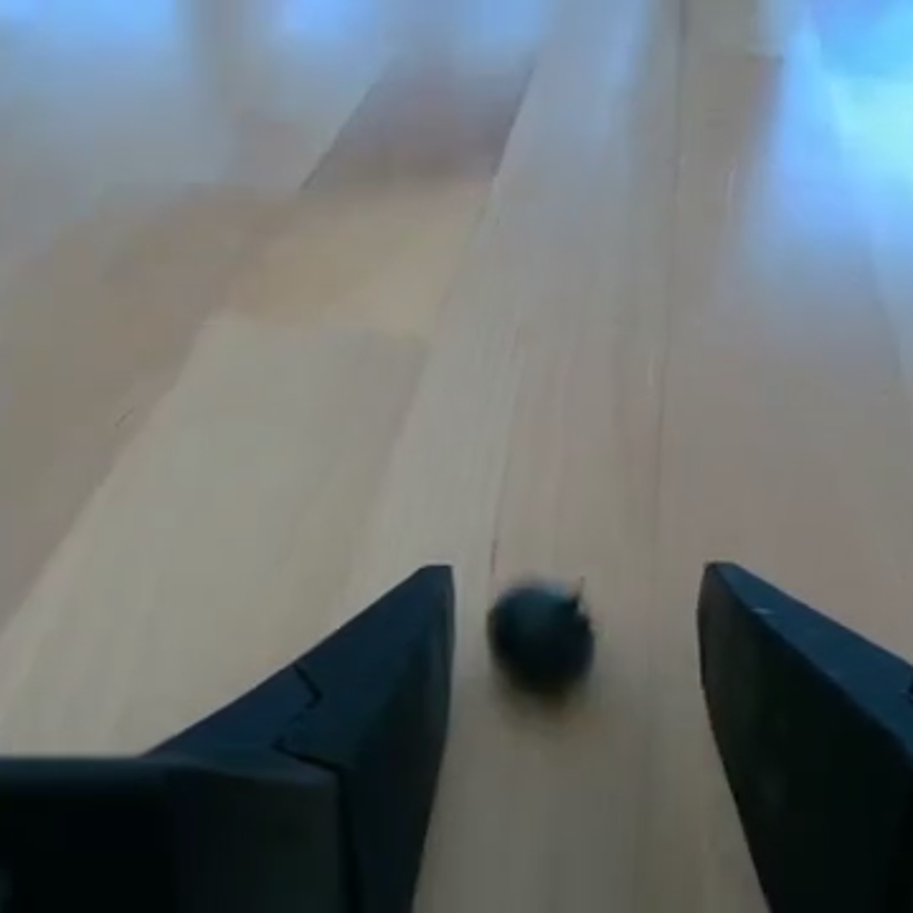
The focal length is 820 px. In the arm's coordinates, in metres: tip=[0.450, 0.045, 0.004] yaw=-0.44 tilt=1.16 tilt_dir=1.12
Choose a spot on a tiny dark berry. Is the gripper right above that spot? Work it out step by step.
Tiny dark berry: at (543, 635)
Going straight down, the gripper lands at: (581, 620)
Offset right in the image ≈ -0.005 m
Offset up in the image ≈ -0.002 m
Image right, in the arm's axes = (cos(yaw), sin(yaw)) = (cos(-0.44), sin(-0.44)) = (0.905, -0.426)
Image up, in the arm's axes = (-sin(yaw), cos(yaw)) = (0.426, 0.905)
Move = offset right × image right + offset up × image up = -0.005 × (0.905, -0.426) + (-0.002) × (0.426, 0.905) = (-0.005, 0.000) m
Target = tip + move = (0.450, 0.045) + (-0.005, 0.000) = (0.445, 0.045) m
Length of the move = √((-0.005)² + 0.000²) = 0.005 m
Lined up (within 0.02 m)? 0.005 < 0.02, so yes
